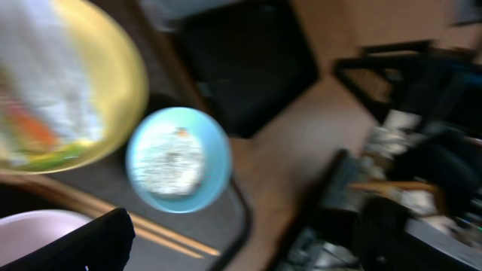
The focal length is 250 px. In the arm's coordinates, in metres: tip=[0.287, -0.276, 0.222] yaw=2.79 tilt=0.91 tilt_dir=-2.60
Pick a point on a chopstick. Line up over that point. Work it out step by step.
Chopstick: at (86, 200)
Going straight down, the gripper lands at: (113, 197)
Error right in the picture ≈ -0.026 m
Error up in the picture ≈ -0.003 m
Picture right, in the arm's axes = (cos(yaw), sin(yaw)) = (cos(2.79), sin(2.79)) = (-0.939, 0.344)
Picture up, in the arm's axes = (-sin(yaw), cos(yaw)) = (-0.344, -0.939)
Move = error right × picture right + error up × picture up = -0.026 × (-0.939, 0.344) + (-0.003) × (-0.344, -0.939) = (0.025, -0.006) m
Goal = tip + move = (0.287, -0.276) + (0.025, -0.006) = (0.312, -0.282) m
Distance to move = √(0.025² + (-0.006)²) = 0.026 m
Lined up before the move (within 0.02 m)? 0.026 ≥ 0.02, so no
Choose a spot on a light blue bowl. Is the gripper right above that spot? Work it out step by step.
Light blue bowl: at (179, 117)
Going straight down, the gripper lands at: (113, 197)
Error right in the picture ≈ 0.057 m
Error up in the picture ≈ 0.095 m
Picture right, in the arm's axes = (cos(yaw), sin(yaw)) = (cos(2.79), sin(2.79)) = (-0.939, 0.344)
Picture up, in the arm's axes = (-sin(yaw), cos(yaw)) = (-0.344, -0.939)
Move = error right × picture right + error up × picture up = 0.057 × (-0.939, 0.344) + 0.095 × (-0.344, -0.939) = (-0.086, -0.070) m
Goal = tip + move = (0.287, -0.276) + (-0.086, -0.070) = (0.201, -0.346) m
Distance to move = √((-0.086)² + (-0.070)²) = 0.111 m
Lined up (within 0.02 m)? 0.111 ≥ 0.02, so no
